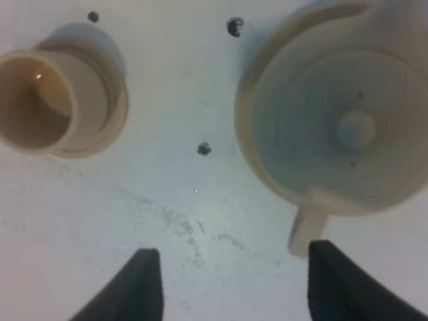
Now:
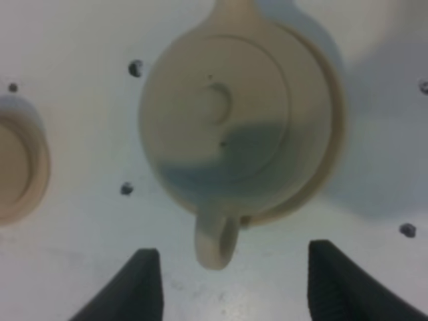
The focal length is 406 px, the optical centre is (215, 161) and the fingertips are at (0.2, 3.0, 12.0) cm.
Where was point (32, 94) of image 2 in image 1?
[114, 28]
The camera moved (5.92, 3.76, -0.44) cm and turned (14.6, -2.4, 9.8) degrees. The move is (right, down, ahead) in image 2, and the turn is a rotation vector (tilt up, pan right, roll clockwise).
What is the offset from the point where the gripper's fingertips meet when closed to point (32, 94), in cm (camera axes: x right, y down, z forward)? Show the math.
In image 1: (114, 28)
Lens distortion: small
Without the rotation = (114, 28) rotated by (-14.6, 2.4, -9.8) degrees = (124, 153)
Parallax in x = 124 - 32 = 92 px
Pixels from centre = 124 - 215 = -91 px
Depth = (focal length · move right - pixels from centre · move ahead) / parallax = (406 · 5.92 - (-91) · (-0.44)) / 92 = (2403.52 - 40.04) / 92 = 2363.48 / 92 = 25.7 cm
Right of the camera ≈ -11.4 cm
Down from the camera ≈ -4.2 cm
Offset = (right, down, depth) - fingertips = (-11.4, -4.2, 25.7) - (0.2, 3.0, 12.0) = (-11.6, -7.2, 13.7) cm
Would closing now pinch that exact spot? no
